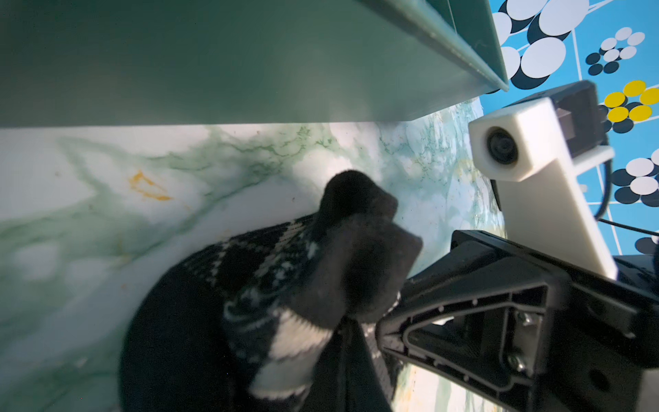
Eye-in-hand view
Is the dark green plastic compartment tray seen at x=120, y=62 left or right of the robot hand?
left
